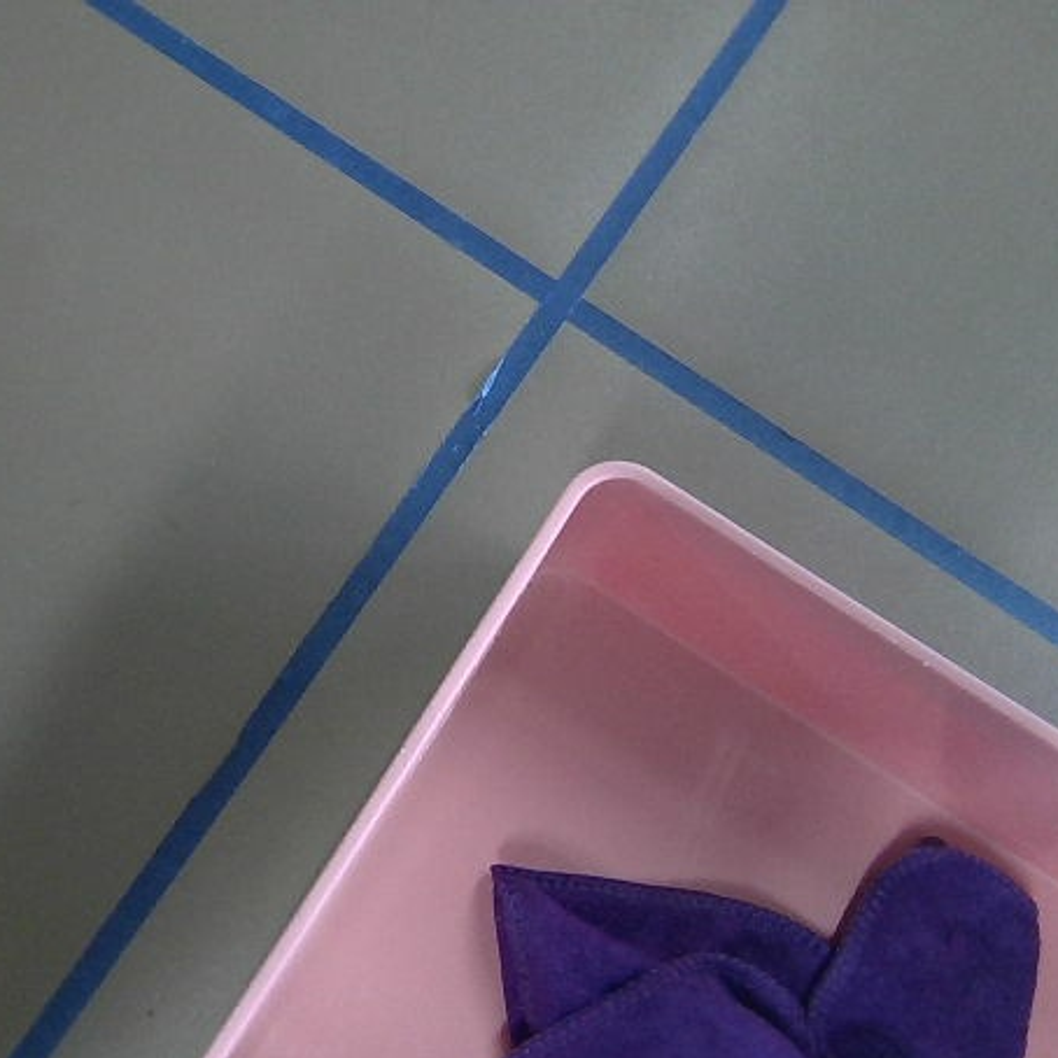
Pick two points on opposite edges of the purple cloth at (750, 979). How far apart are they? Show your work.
Physical size ≈ 16.8 cm
Edges: (504, 979), (1033, 979)
Size in the image = 1033 - 504 = 529 px
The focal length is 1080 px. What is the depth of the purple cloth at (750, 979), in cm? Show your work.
Distance from the camera = focal length × physical size / size in the image = 1080 × 16.8 / 529 = 34.3 cm
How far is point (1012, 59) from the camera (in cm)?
39.6
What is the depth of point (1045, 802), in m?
0.307
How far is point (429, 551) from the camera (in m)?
0.362
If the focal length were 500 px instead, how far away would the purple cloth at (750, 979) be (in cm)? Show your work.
Distance from the camera = focal length × physical size / size in the image = 500 × 16.8 / 529 = 15.9 cm
